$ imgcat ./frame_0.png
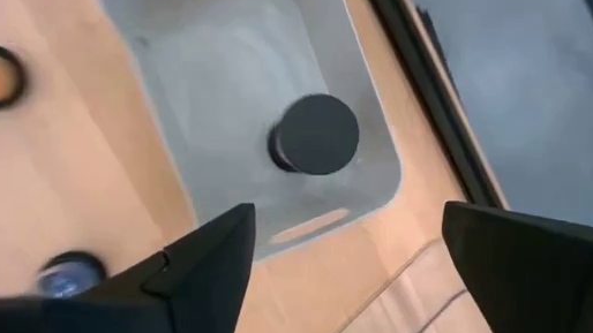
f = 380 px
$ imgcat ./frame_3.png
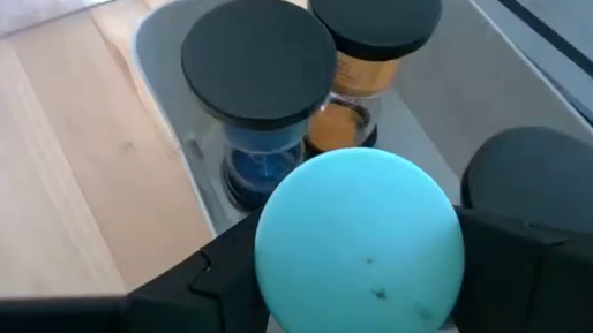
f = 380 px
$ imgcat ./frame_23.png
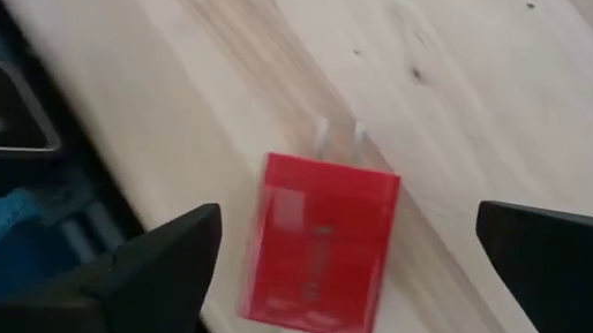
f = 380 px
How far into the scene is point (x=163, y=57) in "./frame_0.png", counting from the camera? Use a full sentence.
The distance between the lens and point (x=163, y=57) in "./frame_0.png" is 0.294 m.

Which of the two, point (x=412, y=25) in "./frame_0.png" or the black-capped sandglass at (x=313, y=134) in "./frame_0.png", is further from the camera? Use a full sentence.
Depth comparison of point (x=412, y=25) in "./frame_0.png" and the black-capped sandglass at (x=313, y=134) in "./frame_0.png": the farther is point (x=412, y=25) in "./frame_0.png".

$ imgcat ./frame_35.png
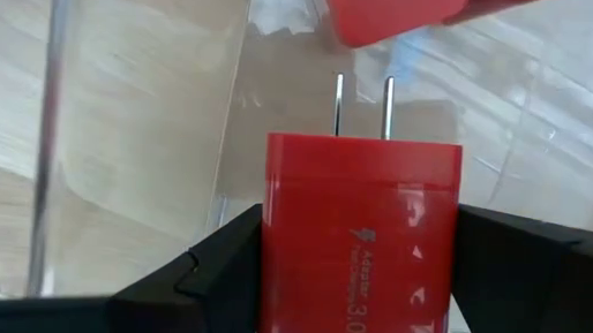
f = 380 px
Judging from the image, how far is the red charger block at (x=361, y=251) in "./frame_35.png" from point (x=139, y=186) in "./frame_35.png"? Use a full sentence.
In the real scene, the red charger block at (x=361, y=251) in "./frame_35.png" and point (x=139, y=186) in "./frame_35.png" are separated by 0.095 m, point to point.

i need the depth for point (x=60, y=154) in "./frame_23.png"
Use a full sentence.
The image puts point (x=60, y=154) in "./frame_23.png" at a depth of 0.150 m.

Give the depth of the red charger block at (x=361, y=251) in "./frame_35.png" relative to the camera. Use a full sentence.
The estimated depth of the red charger block at (x=361, y=251) in "./frame_35.png" from the camera is 0.083 m.

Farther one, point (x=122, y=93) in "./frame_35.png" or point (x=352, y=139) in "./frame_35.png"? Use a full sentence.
Between point (x=352, y=139) in "./frame_35.png" and point (x=122, y=93) in "./frame_35.png", the one that lies farther from the camera is point (x=122, y=93) in "./frame_35.png".

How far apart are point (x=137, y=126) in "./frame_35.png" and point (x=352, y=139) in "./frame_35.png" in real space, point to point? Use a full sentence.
Point (x=137, y=126) in "./frame_35.png" and point (x=352, y=139) in "./frame_35.png" sit about 0.088 m from each other.

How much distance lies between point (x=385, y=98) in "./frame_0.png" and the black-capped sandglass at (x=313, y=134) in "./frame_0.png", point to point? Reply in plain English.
Straight-line distance, point (x=385, y=98) in "./frame_0.png" to the black-capped sandglass at (x=313, y=134) in "./frame_0.png": 0.137 m.

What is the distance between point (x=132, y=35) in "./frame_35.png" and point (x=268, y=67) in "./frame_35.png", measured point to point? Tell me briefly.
Straight-line distance, point (x=132, y=35) in "./frame_35.png" to point (x=268, y=67) in "./frame_35.png": 0.047 m.

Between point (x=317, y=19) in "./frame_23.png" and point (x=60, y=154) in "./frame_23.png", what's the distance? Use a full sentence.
The estimated distance from point (x=60, y=154) in "./frame_23.png" to point (x=317, y=19) in "./frame_23.png" is 0.115 m.

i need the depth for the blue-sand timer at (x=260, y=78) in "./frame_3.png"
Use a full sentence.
The blue-sand timer at (x=260, y=78) in "./frame_3.png" is at a depth of 0.110 m.

